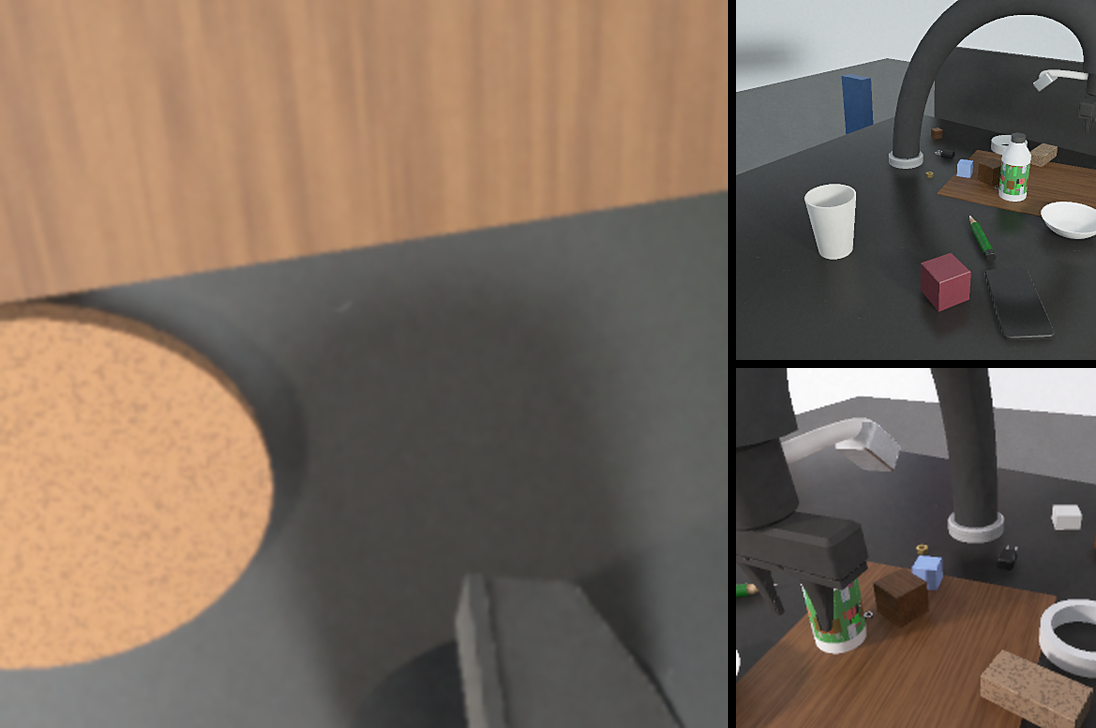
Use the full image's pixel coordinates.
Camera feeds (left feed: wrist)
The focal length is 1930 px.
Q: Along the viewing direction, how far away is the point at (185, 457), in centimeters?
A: around 32.2 cm
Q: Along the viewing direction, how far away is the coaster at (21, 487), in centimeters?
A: around 32.1 cm
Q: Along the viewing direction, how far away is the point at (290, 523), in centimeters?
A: around 34.3 cm
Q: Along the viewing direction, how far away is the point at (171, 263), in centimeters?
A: around 29.6 cm
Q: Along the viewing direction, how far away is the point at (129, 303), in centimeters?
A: around 30.3 cm
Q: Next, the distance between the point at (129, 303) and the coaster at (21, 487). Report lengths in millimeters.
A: around 41 mm
